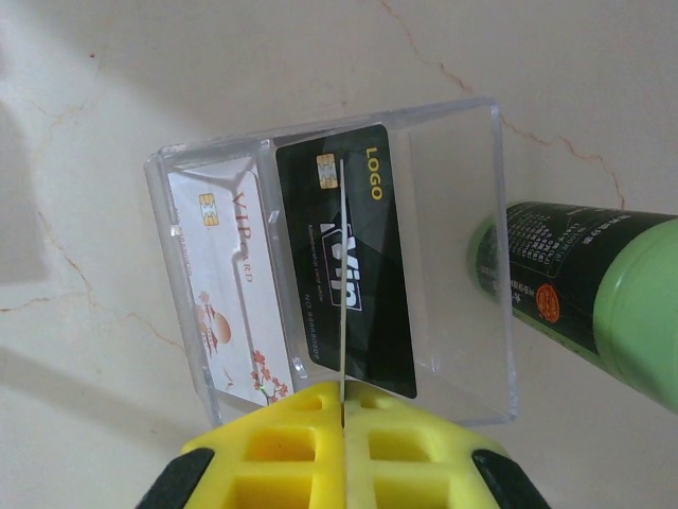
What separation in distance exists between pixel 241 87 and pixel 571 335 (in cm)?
14.8

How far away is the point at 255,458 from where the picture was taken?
0.225ft

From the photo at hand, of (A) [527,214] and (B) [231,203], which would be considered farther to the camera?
(A) [527,214]

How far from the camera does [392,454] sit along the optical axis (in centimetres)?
7.2

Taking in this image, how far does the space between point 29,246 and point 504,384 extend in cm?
22.2

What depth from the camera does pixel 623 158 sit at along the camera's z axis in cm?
18.9

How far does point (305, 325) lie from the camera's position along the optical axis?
5.56 inches

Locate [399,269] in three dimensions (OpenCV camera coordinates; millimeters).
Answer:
(19, 5, 124)

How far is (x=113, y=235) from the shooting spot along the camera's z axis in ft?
0.56

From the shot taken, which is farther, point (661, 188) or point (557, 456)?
point (557, 456)

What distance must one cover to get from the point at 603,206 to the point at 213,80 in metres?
0.18

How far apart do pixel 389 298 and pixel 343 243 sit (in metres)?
0.02

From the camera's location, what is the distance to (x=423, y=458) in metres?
0.07

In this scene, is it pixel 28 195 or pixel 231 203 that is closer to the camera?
pixel 231 203

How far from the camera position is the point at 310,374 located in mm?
143

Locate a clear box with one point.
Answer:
(457,232)

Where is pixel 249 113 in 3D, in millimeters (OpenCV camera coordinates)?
(-35, -57, 168)

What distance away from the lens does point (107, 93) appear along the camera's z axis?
0.16m
